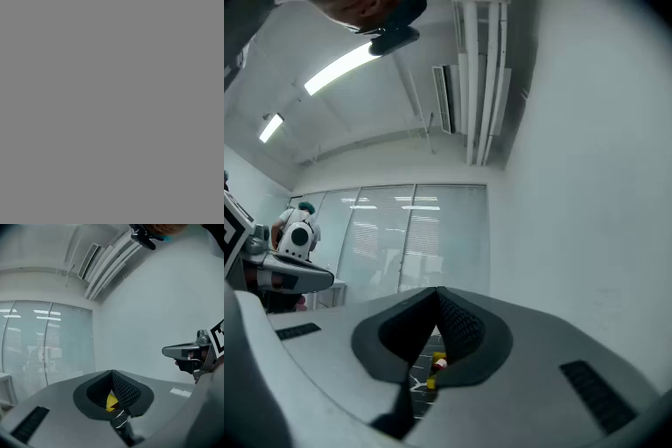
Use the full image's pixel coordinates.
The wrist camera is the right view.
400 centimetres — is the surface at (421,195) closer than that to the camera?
Yes.
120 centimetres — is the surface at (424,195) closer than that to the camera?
No.
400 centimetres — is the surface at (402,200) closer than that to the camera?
Yes.
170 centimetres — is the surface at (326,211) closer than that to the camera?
No.
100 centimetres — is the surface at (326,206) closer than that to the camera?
No.
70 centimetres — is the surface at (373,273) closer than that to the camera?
No.
